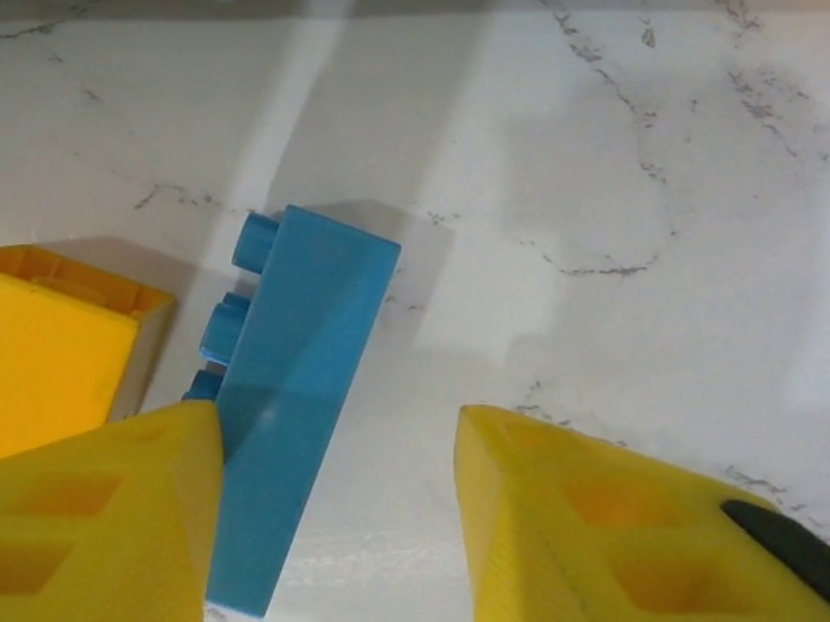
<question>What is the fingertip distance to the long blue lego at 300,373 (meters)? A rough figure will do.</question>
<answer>0.01 meters</answer>
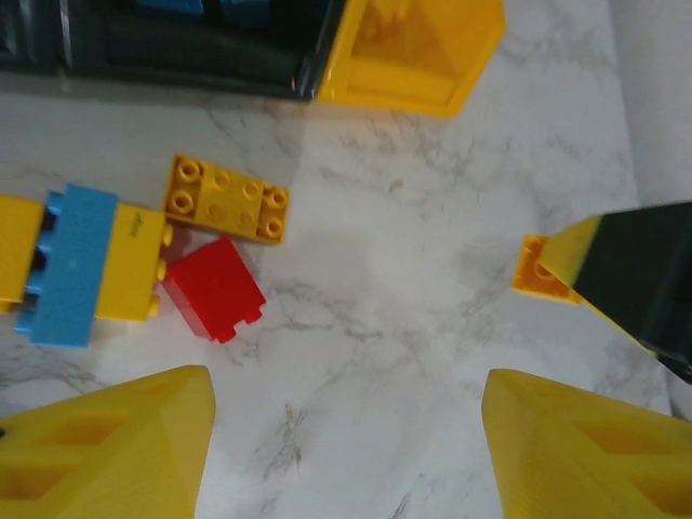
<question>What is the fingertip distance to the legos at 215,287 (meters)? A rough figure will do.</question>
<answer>0.12 meters</answer>
